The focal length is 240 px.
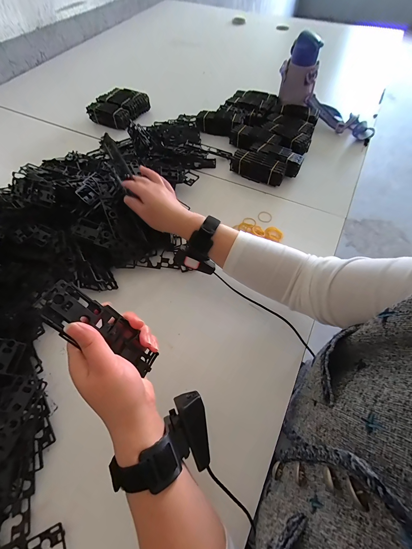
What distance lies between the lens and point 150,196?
1.218 ft

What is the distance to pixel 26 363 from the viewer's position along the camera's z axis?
1.138 feet

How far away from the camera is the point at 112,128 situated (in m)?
0.711

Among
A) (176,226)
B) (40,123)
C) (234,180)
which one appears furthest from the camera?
(40,123)

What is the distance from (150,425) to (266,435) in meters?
0.212

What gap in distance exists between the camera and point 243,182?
0.590 metres

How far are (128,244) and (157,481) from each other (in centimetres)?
34.3

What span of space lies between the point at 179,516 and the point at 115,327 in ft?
0.572

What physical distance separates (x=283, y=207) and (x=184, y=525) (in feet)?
1.805

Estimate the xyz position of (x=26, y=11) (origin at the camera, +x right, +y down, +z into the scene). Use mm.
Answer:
(-649, -952, 877)

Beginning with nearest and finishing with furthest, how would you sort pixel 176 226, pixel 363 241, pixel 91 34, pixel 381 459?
pixel 381 459 → pixel 176 226 → pixel 91 34 → pixel 363 241

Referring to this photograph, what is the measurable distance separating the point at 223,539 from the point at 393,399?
0.206 m

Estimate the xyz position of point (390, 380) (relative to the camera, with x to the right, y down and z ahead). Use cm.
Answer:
(15.8, 9.1, 20.7)

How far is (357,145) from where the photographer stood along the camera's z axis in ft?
2.249

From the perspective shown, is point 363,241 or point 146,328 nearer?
point 146,328

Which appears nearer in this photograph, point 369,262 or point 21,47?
point 369,262

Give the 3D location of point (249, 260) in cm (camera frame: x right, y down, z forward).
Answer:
(6.8, -2.2, 37.7)

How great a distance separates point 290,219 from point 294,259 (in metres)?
0.260

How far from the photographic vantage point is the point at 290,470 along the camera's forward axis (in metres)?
0.273

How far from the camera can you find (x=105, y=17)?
44.54 inches

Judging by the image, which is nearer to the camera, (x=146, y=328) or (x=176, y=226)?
(x=146, y=328)

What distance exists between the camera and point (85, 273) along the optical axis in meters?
0.404

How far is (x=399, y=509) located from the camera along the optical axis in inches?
5.77
